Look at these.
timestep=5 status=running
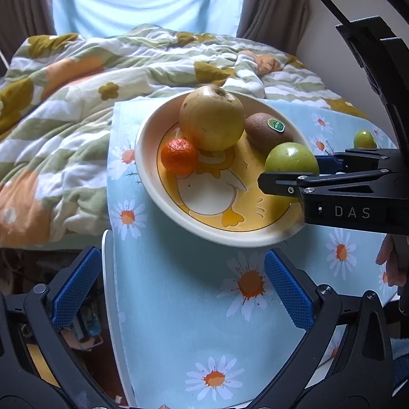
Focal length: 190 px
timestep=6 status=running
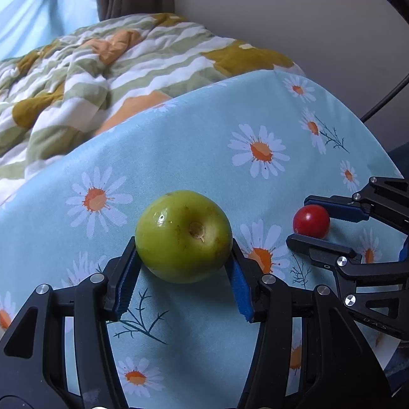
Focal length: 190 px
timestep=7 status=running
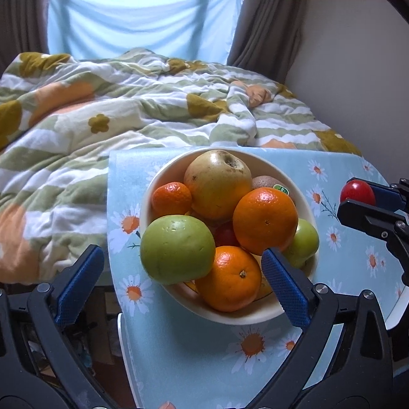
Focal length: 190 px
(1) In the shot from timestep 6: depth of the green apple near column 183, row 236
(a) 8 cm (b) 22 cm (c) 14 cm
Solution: a
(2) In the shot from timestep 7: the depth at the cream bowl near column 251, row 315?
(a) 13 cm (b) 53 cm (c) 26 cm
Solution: a
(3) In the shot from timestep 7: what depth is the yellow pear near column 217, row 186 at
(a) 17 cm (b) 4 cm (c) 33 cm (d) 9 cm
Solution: a
